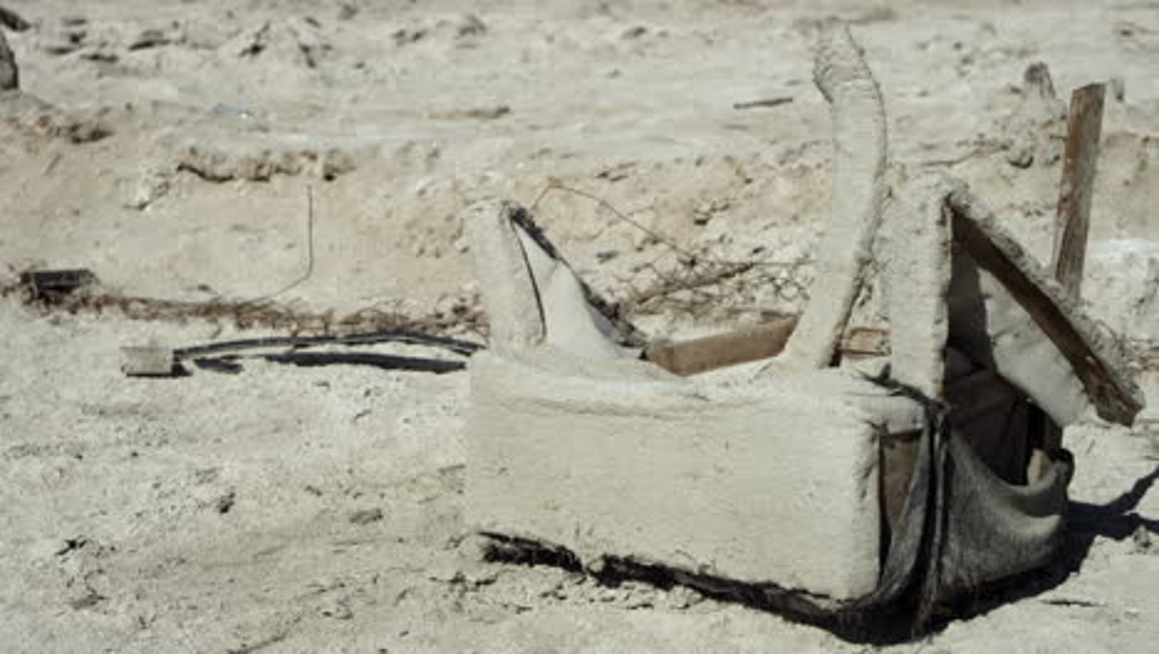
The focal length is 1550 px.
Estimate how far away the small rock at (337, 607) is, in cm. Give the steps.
Edge pixels: (318, 611), (352, 611)
True span ≈ 10.5 cm
Span in the image = 352 - 318 = 34 px
Depth = focal length · true span / span in the image = 1550 · 10.5 / 34 = 478.7 cm
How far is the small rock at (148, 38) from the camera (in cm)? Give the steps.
Edge pixels: (128, 47), (170, 39)
True span ≈ 34.1 cm
Span in the image = √((170 - 128)² + (47 - 39)²) = 43 px
Depth = focal length · true span / span in the image = 1550 · 34.1 / 43 = 1229.2 cm
